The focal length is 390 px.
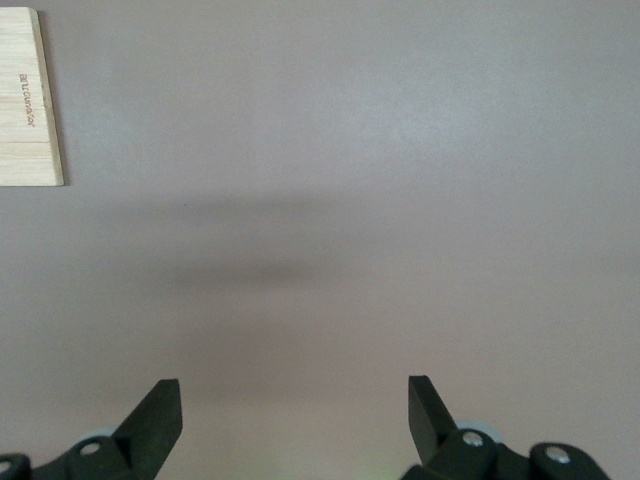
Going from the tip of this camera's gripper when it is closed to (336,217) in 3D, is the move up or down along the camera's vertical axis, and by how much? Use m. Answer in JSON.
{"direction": "up", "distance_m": 0.095}

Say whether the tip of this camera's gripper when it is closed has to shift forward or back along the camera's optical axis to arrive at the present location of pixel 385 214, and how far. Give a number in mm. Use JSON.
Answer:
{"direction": "forward", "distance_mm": 406}

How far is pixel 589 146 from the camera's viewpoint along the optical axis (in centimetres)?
53.2

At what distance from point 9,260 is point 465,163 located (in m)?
0.727

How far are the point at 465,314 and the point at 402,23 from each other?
42.8cm

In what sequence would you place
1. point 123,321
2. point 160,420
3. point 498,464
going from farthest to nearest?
point 123,321, point 160,420, point 498,464

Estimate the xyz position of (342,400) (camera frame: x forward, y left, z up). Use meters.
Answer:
(0.641, -0.033, -0.264)

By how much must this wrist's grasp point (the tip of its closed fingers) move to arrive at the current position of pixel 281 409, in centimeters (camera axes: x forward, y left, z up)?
(48.8, 5.9, -22.4)

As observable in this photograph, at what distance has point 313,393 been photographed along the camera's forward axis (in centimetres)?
64.2

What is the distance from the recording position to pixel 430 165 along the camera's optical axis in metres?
0.551

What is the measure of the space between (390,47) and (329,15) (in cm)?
9.2

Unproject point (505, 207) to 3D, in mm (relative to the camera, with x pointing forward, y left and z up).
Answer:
(557, -265, 49)

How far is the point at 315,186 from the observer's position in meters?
0.567

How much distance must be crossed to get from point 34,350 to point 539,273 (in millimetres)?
832

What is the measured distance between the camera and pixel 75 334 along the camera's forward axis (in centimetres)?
64.4

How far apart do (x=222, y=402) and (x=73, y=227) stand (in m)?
0.373

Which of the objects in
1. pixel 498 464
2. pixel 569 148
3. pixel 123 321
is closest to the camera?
pixel 498 464

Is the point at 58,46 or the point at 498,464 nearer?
the point at 498,464

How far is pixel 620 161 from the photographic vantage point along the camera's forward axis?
0.534 meters

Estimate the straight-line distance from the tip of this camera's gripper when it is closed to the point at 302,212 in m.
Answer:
0.426

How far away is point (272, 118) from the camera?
1.801 feet

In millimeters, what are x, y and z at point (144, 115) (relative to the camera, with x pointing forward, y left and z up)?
(558, 258, 183)

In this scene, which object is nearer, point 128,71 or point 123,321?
point 128,71

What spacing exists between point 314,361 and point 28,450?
56.0cm

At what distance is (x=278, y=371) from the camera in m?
0.636

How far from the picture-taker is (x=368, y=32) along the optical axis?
1.693ft
